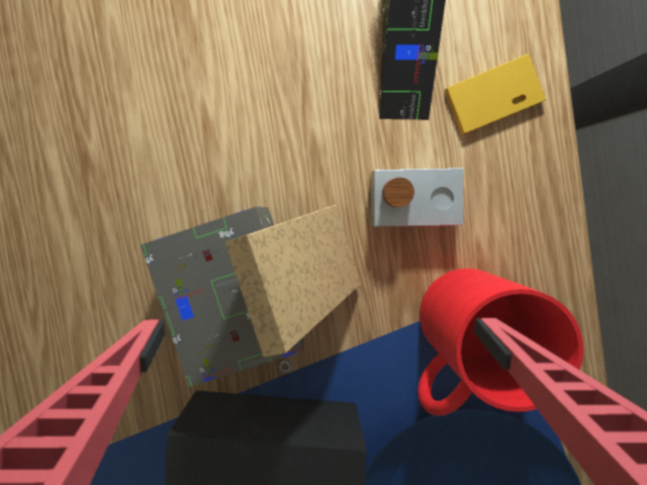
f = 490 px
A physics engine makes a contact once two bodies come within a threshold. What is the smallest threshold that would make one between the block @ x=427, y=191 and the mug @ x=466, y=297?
approx. 4 cm
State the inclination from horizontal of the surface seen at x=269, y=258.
approx. 67°
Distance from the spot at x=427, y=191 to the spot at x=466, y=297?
approx. 10 cm
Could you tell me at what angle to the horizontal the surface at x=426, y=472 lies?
approx. 0°
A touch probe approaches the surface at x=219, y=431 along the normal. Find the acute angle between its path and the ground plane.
approx. 0°
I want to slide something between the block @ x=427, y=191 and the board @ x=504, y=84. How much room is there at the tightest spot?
approx. 3 cm
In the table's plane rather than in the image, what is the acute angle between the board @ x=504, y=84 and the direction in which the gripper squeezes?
approx. 22°
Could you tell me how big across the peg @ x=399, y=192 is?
approx. 2 cm
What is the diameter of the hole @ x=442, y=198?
approx. 2 cm
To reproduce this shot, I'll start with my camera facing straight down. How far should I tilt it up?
approx. 4°
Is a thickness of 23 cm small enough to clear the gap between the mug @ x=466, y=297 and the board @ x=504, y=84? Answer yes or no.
no
